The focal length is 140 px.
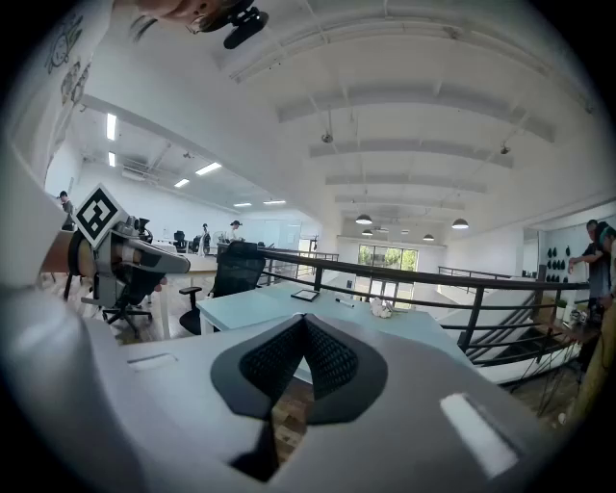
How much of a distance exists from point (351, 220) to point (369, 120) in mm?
4651

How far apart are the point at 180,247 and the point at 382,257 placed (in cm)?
883.8

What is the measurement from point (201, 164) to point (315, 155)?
3724 millimetres

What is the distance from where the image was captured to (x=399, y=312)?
2.585ft

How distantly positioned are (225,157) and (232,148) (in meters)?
0.19

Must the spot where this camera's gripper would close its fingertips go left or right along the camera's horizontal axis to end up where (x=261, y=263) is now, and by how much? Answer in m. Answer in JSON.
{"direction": "left", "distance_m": 0.465}

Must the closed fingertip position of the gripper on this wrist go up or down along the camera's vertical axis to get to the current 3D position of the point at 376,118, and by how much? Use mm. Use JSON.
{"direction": "up", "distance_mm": 2522}

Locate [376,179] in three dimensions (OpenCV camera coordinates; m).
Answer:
(2.259, -2.041, 4.181)

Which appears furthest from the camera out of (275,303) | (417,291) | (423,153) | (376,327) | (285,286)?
(417,291)

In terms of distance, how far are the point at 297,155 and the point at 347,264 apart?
3.30m

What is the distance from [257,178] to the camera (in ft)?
8.05

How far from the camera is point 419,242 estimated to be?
18.109ft

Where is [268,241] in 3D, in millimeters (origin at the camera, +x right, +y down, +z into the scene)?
(-1572, -73, 5799)

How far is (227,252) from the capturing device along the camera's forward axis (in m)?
1.44

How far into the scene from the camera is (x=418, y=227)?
600.6 cm

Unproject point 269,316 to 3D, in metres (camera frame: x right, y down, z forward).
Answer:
(-0.171, 0.344, 0.626)

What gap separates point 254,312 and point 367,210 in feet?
21.19

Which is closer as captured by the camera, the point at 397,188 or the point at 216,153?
the point at 216,153

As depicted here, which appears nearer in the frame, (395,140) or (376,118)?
(376,118)

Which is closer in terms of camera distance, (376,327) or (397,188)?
(376,327)

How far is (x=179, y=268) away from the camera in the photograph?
17.3 cm

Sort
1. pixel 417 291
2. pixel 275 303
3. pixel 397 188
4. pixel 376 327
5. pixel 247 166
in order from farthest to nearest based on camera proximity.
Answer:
pixel 417 291
pixel 397 188
pixel 247 166
pixel 275 303
pixel 376 327

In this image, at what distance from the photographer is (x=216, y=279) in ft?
4.21

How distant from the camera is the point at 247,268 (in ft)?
4.65

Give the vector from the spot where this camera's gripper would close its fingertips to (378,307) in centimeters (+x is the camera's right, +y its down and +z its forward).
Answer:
(42.6, 32.3, 64.5)

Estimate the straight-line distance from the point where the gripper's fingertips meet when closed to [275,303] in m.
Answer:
0.76

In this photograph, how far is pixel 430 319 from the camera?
66.1 cm
